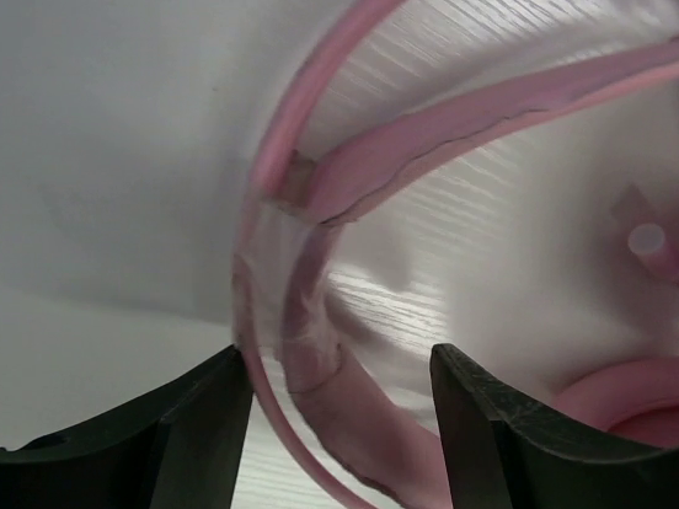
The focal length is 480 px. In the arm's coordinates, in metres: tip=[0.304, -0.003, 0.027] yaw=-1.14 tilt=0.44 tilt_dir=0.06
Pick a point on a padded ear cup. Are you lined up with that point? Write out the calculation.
Padded ear cup: pixel (658, 402)
Spot straight below the gripper: (339, 345)
Offset right in the picture: about 0.113 m
Offset up in the picture: about -0.030 m
Picture right, in the arm's axes = (cos(yaw), sin(yaw)) = (cos(-1.14), sin(-1.14)) = (0.418, -0.909)
Picture up, in the arm's axes = (-sin(yaw), cos(yaw)) = (0.909, 0.418)
Move = offset right * picture right + offset up * picture up = 0.113 * (0.418, -0.909) + (-0.030) * (0.909, 0.418) = (0.020, -0.115) m
New position = tip + move = (0.304, -0.003) + (0.020, -0.115) = (0.324, -0.118) m
Distance to move = sqrt(0.020^2 + (-0.115)^2) = 0.117 m
Lined up (within 0.02 m)? 0.117 >= 0.02, so no
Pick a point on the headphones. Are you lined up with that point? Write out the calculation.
Headphones: pixel (303, 201)
Spot straight below the gripper: (339, 345)
Offset right in the picture: about -0.008 m
Offset up in the picture: about 0.047 m
Picture right, in the arm's axes = (cos(yaw), sin(yaw)) = (cos(-1.14), sin(-1.14)) = (0.418, -0.909)
Picture up, in the arm's axes = (-sin(yaw), cos(yaw)) = (0.909, 0.418)
Move = offset right * picture right + offset up * picture up = -0.008 * (0.418, -0.909) + 0.047 * (0.909, 0.418) = (0.039, 0.027) m
New position = tip + move = (0.304, -0.003) + (0.039, 0.027) = (0.343, 0.024) m
Distance to move = sqrt(0.039^2 + 0.027^2) = 0.047 m
Lined up (within 0.02 m)? 0.047 >= 0.02, so no
